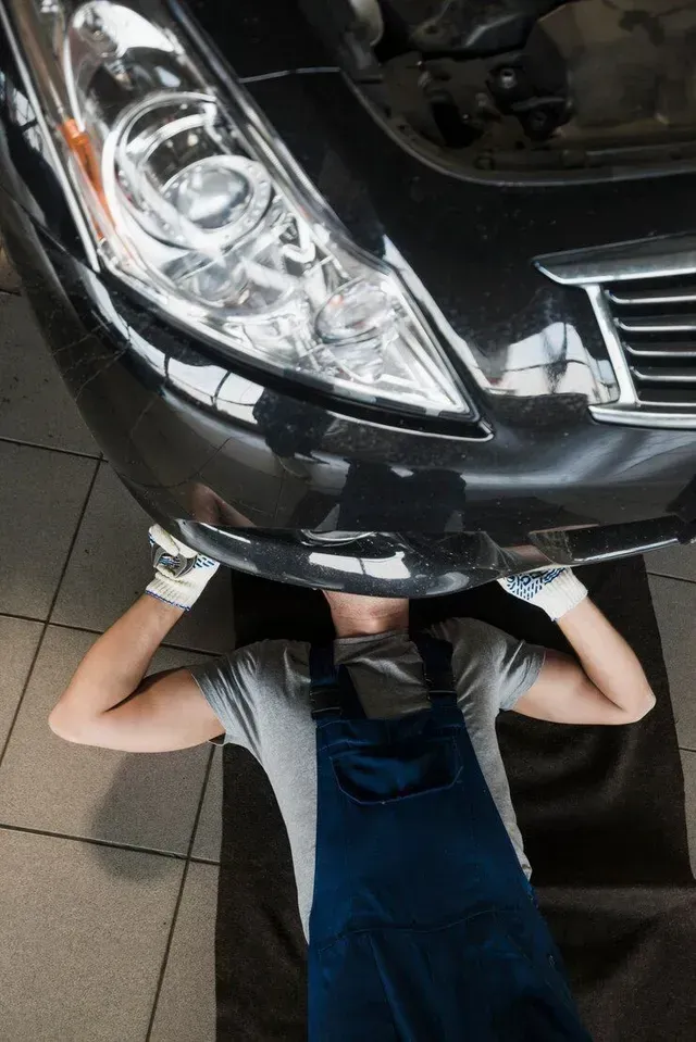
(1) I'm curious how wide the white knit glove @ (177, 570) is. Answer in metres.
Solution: 0.11
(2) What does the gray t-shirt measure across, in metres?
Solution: 0.47
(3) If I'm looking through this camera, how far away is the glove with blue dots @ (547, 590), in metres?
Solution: 1.54
